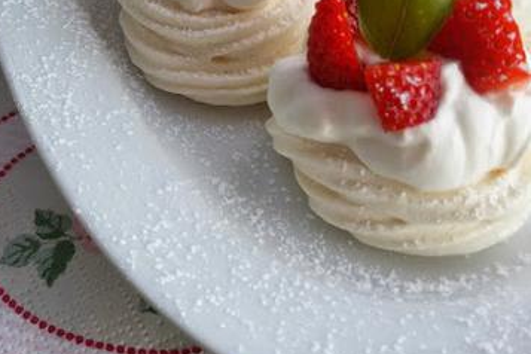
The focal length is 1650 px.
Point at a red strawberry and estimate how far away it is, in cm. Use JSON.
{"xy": [333, 45], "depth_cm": 41.7}
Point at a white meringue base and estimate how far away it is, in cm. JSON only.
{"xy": [211, 39], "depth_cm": 46.6}
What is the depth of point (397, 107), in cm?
40.7
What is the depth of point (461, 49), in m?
0.42
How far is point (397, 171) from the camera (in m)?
0.41
